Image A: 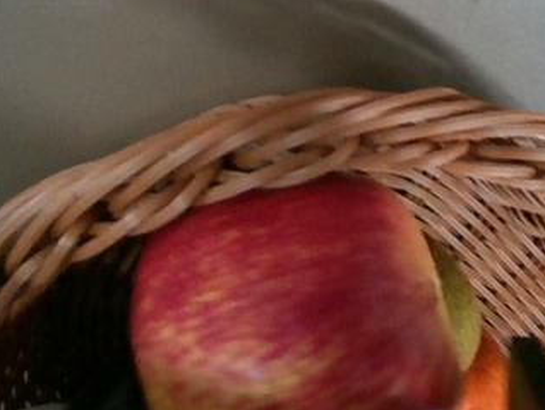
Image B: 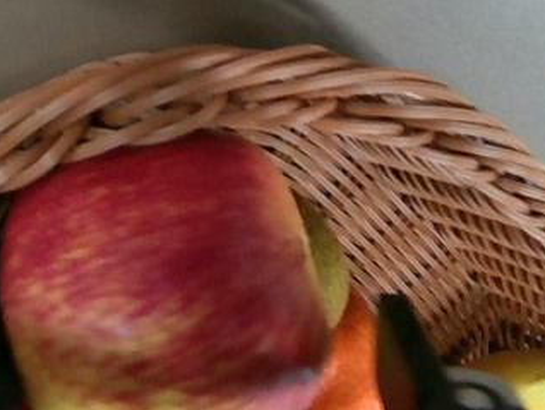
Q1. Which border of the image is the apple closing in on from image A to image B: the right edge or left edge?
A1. Left edge

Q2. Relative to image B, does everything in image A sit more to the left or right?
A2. Right

